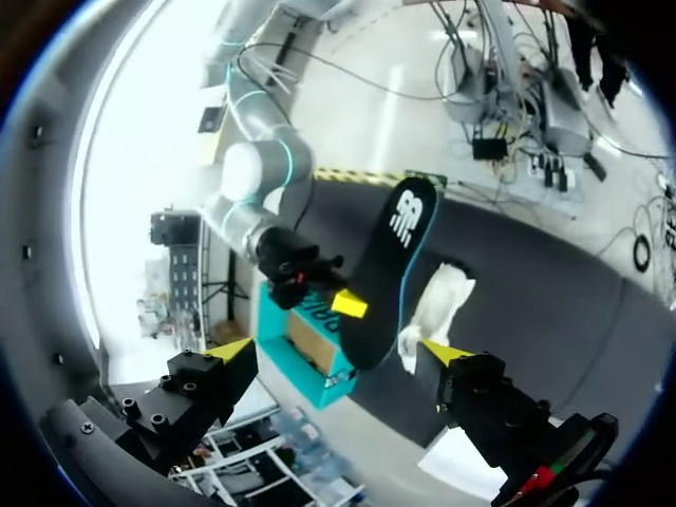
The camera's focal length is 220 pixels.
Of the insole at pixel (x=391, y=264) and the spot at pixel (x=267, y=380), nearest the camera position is the insole at pixel (x=391, y=264).
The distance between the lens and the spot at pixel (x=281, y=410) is 2556 millimetres.
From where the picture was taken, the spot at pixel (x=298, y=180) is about 400 millimetres away.
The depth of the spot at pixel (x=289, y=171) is 363 millimetres.
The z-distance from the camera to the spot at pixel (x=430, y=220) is 215 millimetres.
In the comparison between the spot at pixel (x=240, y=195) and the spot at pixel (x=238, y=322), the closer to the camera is the spot at pixel (x=240, y=195).
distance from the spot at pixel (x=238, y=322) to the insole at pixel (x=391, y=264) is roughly 3663 millimetres
